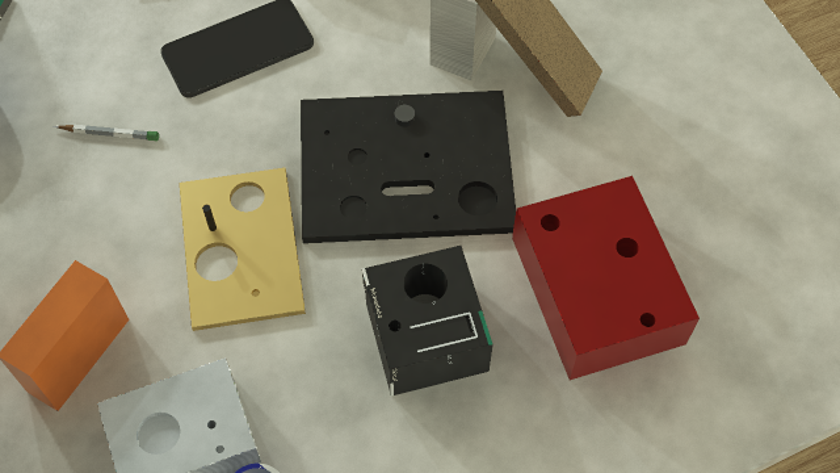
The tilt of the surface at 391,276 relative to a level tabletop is 0°.
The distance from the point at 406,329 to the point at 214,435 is 19.3 cm.
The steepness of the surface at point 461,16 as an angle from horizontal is 90°.
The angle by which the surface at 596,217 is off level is 0°.
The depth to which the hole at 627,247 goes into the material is 2.3 cm.
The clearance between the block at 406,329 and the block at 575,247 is 6.4 cm.
